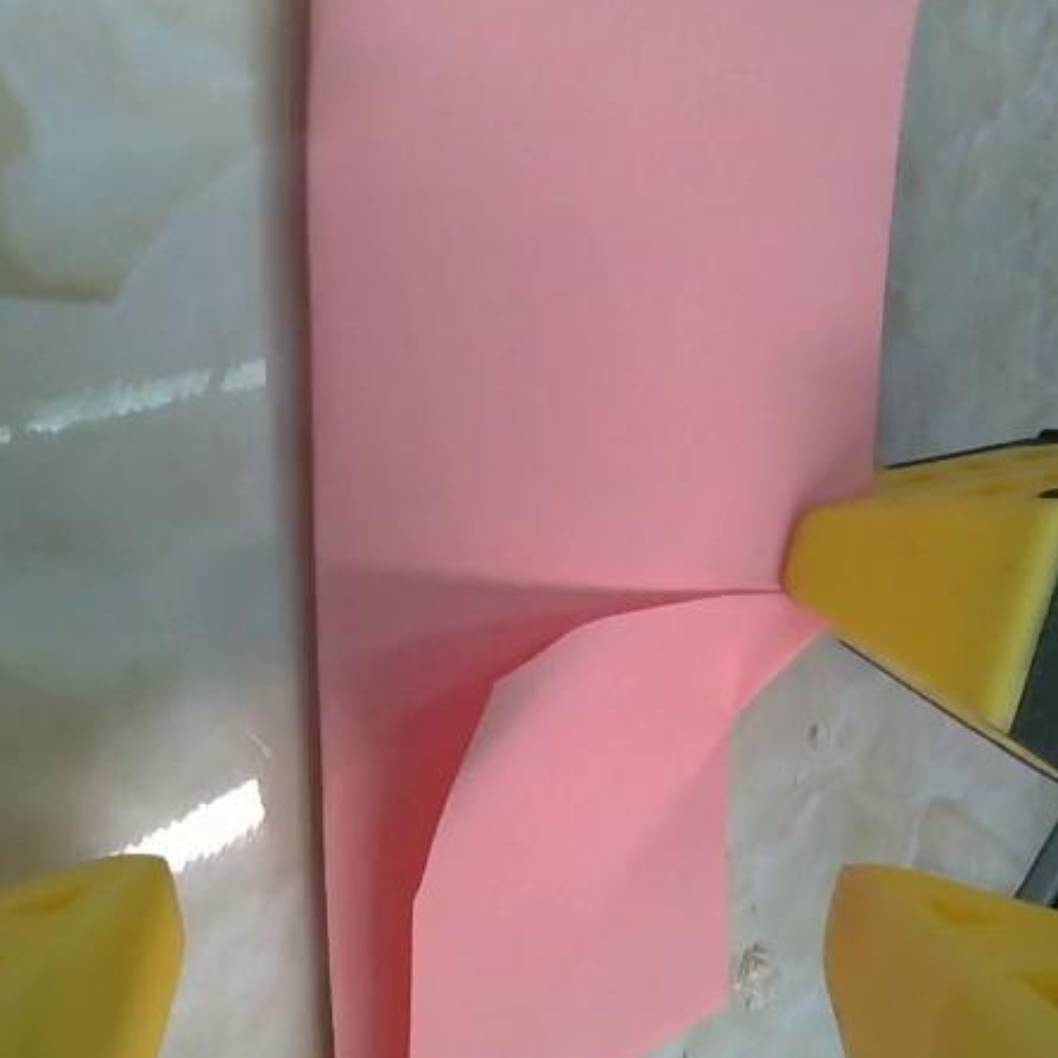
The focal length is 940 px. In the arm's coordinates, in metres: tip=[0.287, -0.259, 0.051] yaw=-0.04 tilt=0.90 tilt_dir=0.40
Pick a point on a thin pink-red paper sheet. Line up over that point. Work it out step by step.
Thin pink-red paper sheet: at (598, 207)
Going straight down, the gripper lands at: (288, 814)
Offset right in the image ≈ 0.054 m
Offset up in the image ≈ 0.083 m
Image right, in the arm's axes = (cos(yaw), sin(yaw)) = (cos(-0.04), sin(-0.04)) = (0.999, -0.040)
Image up, in the arm's axes = (-sin(yaw), cos(yaw)) = (0.040, 0.999)
Move = offset right * image right + offset up * image up = 0.054 * (0.999, -0.040) + 0.083 * (0.040, 0.999) = (0.057, 0.081) m
Goal = tip + move = (0.287, -0.259) + (0.057, 0.081) = (0.344, -0.178) m
Distance to move = sqrt(0.057^2 + 0.081^2) = 0.099 m
Lined up to begin with (within 0.02 m)? 0.099 >= 0.02, so no
